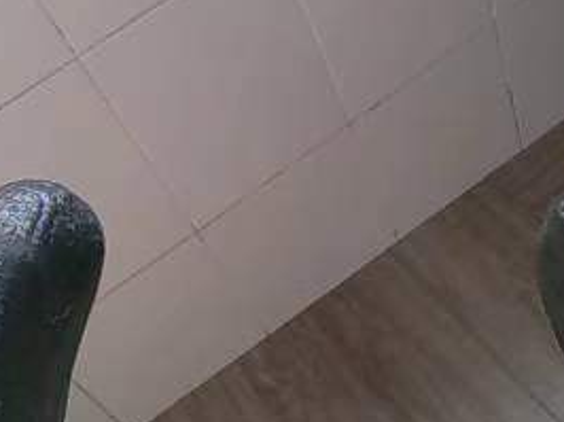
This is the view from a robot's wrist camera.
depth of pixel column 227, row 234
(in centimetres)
88.7 centimetres

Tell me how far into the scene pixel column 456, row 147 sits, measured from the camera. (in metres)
0.979 metres

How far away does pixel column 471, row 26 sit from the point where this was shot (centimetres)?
88.5 centimetres

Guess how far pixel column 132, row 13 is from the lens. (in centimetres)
69.9 centimetres

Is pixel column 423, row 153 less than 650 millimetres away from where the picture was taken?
no

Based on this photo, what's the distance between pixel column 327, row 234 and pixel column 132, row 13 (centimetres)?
36.4 centimetres

